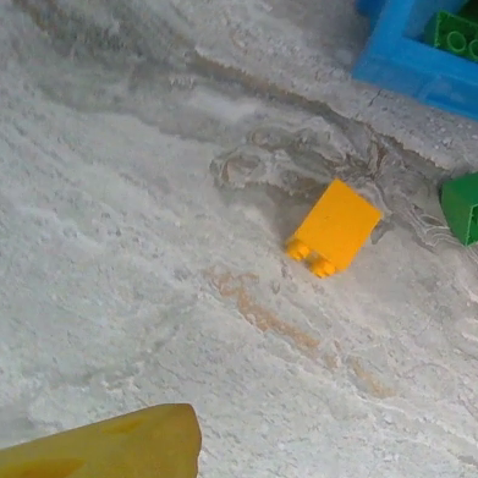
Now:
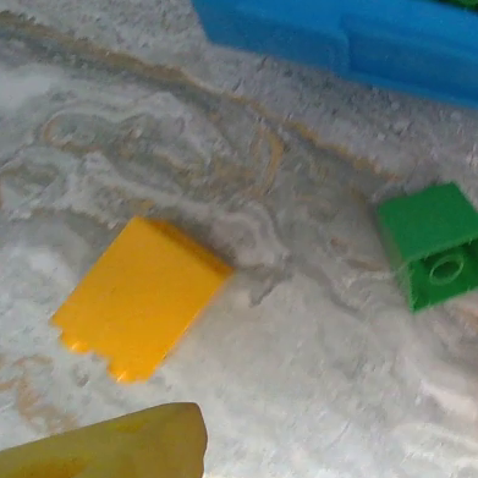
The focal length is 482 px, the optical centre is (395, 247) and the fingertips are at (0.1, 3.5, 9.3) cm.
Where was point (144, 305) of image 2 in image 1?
[343, 227]
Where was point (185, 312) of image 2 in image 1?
[364, 232]
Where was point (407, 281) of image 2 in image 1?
[469, 222]
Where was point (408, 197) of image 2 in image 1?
[455, 180]
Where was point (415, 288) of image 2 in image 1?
[471, 227]
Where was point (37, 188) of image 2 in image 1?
[248, 170]
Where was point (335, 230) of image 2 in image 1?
[416, 200]
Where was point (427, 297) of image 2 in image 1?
[473, 237]
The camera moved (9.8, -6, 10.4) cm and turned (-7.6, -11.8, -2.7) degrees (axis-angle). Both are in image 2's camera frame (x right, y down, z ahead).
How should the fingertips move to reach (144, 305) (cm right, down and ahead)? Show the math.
Match in image 1: (343, 227)
Lens distortion: small
With the camera's turn undone = (343, 227) rotated by (7.6, 11.8, 2.7) degrees = (445, 162)
Disparity in x = 445 − 144 = 301 px
Pixels from centre = 445 − 395 = 50 px
Depth = (focal length × move right − pixels from centre × move ahead) / disparity = (482 × 9.8 − 50 × 10.4) / 301 = (4723.6 − 520) / 301 = 4203.6 / 301 = 14.0 cm
Right of the camera = (x − centre x) × depth / focal length = (144 − 395) × 14.0 / 482 = -7.3 cm
Down from the camera = (y − centre y) × depth / focal length = (305 − 247) × 14.0 / 482 = 1.7 cm
Offset = (right, down, depth) − fingertips = (-7.3, 1.7, 14.0) − (0.1, 3.5, 9.3) = (-7.4, -1.8, 4.7) cm
If I closed now, would that point be between the fingertips? no
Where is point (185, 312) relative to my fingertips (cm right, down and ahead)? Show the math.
Match in image 1: (364, 232)
Lens distortion: small
With the camera's turn undone = (364, 232) rotated by (7.6, 11.8, 2.7) degrees = (466, 168)
Disparity in x = 466 − 185 = 281 px
Pixels from centre = 466 − 395 = 71 px
Depth = (focal length × move right − pixels from centre × move ahead) / disparity = (482 × 9.8 − 71 × 10.4) / 281 = (4723.6 − 738.4) / 281 = 3985.2 / 281 = 14.2 cm
Right of the camera = (x − centre x) × depth / focal length = (185 − 395) × 14.2 / 482 = -6.2 cm
Down from the camera = (y − centre y) × depth / focal length = (312 − 247) × 14.2 / 482 = 1.9 cm
Offset = (right, down, depth) − fingertips = (-6.2, 1.9, 14.2) − (0.1, 3.5, 9.3) = (-6.3, -1.6, 4.9) cm
If I closed now, would that point be between the fingertips? no
